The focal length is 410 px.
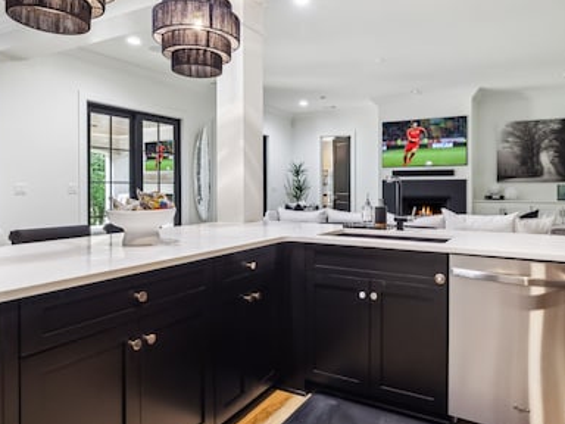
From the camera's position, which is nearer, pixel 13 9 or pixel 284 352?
pixel 13 9

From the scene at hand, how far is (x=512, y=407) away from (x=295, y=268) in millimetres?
1210

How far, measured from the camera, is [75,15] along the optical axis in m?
1.65

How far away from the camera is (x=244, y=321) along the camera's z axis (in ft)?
6.75

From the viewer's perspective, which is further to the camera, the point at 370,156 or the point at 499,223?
the point at 370,156

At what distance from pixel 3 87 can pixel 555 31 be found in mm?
5618

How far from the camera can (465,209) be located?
257 inches

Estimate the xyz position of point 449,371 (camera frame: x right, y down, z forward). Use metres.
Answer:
(0.79, 0.75, 1.91)

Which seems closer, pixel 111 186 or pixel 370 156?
pixel 111 186

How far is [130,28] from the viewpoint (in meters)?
3.48

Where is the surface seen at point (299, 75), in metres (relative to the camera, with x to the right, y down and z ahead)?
(0.27, -1.99, 5.97)

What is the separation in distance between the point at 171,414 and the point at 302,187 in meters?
7.26

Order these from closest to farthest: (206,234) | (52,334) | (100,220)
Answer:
(52,334)
(206,234)
(100,220)

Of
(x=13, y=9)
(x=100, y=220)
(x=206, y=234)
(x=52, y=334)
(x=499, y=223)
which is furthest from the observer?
(x=100, y=220)

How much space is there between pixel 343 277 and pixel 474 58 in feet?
13.6

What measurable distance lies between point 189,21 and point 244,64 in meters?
0.88

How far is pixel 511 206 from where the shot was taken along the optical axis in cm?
662

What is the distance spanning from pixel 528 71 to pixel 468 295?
197 inches

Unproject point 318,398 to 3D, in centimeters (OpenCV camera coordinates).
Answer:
(21, 100, 227)

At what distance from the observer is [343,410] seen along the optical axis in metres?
2.16

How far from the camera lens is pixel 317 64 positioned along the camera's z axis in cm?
537

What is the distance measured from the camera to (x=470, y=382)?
1870mm

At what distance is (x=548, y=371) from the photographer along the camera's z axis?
5.55ft
